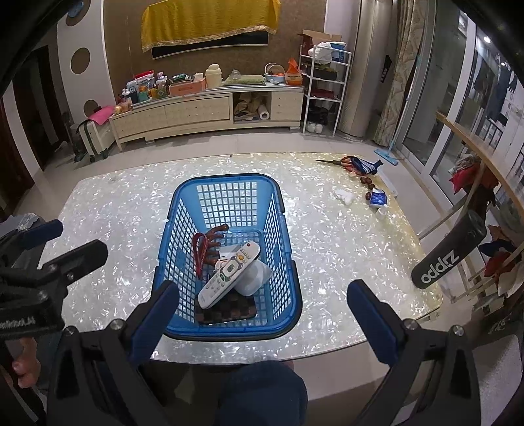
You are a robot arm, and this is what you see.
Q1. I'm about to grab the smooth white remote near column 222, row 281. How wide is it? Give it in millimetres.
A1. I'd put it at 32 mm.

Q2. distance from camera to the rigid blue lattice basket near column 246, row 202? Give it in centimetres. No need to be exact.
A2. It's about 39 cm away.

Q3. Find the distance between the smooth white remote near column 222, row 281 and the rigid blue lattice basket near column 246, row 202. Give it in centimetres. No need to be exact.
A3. The distance is about 16 cm.

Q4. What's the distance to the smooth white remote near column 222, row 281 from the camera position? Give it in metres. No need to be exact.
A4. Around 0.30 m.

